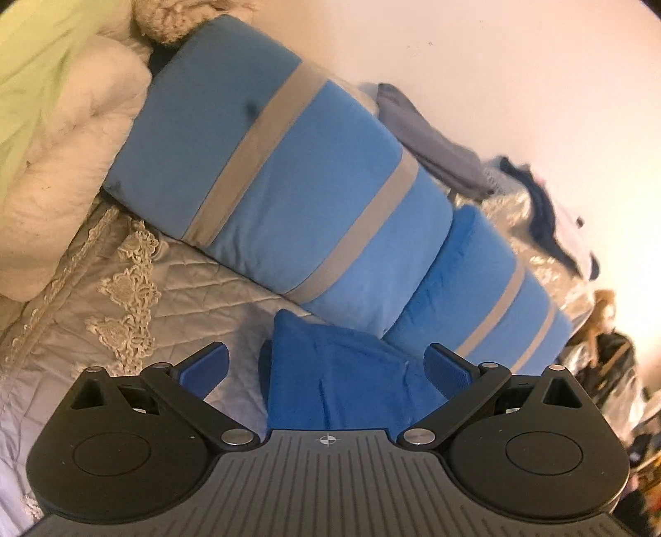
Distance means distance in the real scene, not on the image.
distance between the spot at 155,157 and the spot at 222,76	13.1 cm
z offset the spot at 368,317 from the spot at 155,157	20.4 cm
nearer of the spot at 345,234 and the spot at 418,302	the spot at 345,234
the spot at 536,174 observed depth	63.9 cm
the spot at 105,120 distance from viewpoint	23.0 cm
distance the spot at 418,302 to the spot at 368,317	10.6 cm
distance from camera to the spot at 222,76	29.9 cm
